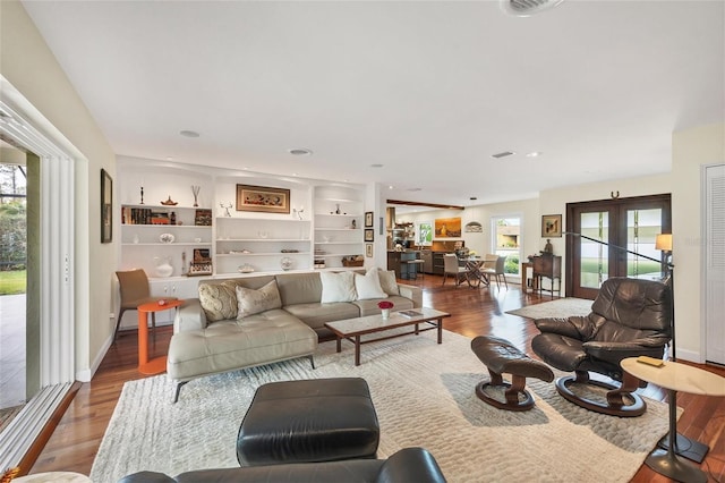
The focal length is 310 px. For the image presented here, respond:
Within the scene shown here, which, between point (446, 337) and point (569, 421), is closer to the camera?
point (569, 421)

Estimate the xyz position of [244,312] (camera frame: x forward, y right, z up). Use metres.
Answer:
(3.39, -1.29, -0.77)

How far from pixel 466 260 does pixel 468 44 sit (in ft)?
23.0

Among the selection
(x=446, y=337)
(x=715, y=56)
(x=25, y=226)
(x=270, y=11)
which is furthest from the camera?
(x=446, y=337)

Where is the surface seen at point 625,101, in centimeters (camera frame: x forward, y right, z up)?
(257, 219, 116)

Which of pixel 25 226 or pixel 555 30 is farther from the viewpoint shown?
pixel 25 226

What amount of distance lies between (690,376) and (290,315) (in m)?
3.19

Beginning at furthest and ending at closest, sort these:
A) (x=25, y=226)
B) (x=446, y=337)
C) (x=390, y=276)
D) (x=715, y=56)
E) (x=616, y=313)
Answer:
(x=390, y=276)
(x=446, y=337)
(x=616, y=313)
(x=25, y=226)
(x=715, y=56)

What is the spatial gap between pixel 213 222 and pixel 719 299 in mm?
6473

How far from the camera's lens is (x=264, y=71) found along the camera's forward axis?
2.17m

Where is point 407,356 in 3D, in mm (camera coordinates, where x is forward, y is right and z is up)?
(3320, 479, -1231)

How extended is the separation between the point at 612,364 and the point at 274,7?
3227 millimetres

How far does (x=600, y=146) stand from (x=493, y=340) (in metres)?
2.91

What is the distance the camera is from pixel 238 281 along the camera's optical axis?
3729mm

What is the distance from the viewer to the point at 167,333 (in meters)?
4.19

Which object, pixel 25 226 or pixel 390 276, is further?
pixel 390 276

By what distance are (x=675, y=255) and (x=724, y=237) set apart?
403mm

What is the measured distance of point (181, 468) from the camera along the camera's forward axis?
173cm

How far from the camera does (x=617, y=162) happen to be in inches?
182

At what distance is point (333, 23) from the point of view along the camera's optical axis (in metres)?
1.68

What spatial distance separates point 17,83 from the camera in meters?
1.62

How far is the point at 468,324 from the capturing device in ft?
15.1

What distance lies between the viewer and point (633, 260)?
5.93 metres
